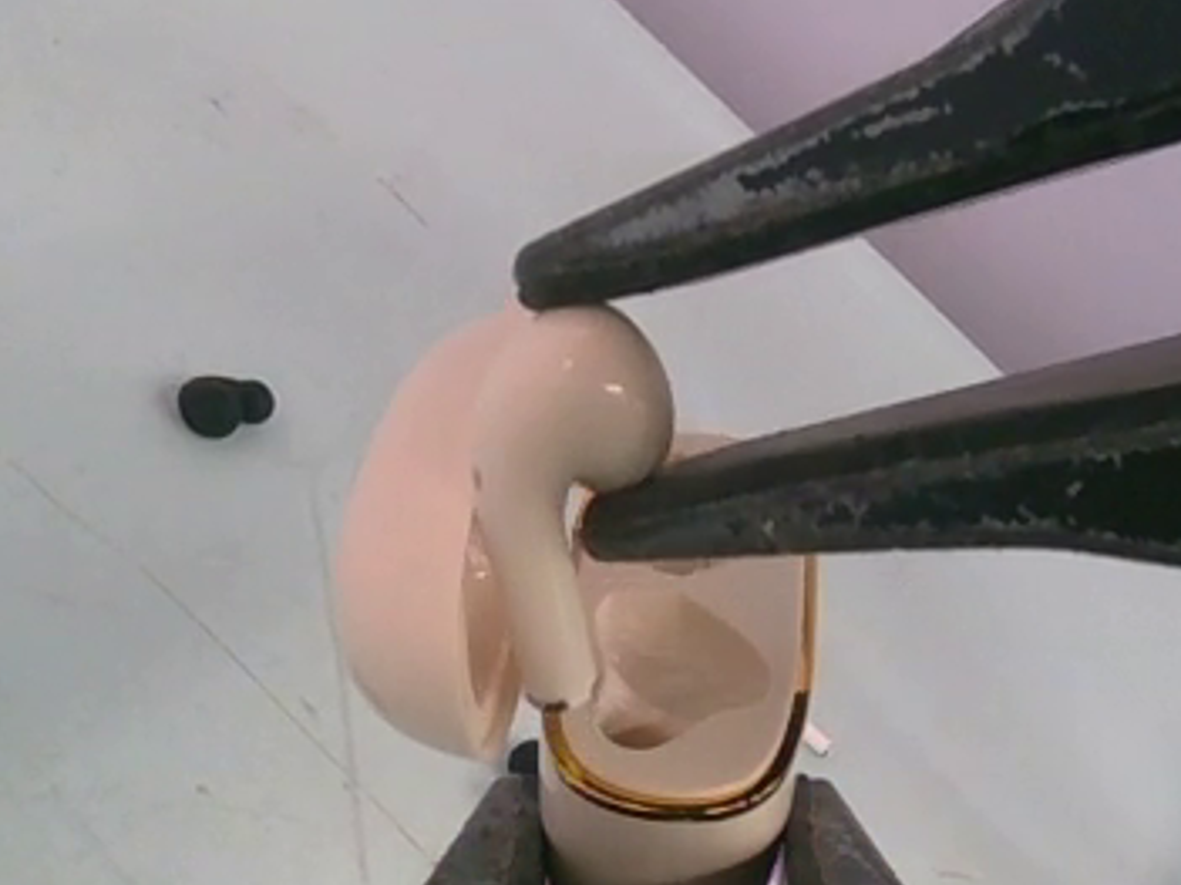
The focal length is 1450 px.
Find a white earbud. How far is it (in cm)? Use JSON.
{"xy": [580, 392], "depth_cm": 10.7}
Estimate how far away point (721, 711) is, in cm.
12.2
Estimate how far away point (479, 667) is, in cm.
11.3
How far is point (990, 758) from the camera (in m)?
0.501
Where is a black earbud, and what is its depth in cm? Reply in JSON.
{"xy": [223, 402], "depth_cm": 40.9}
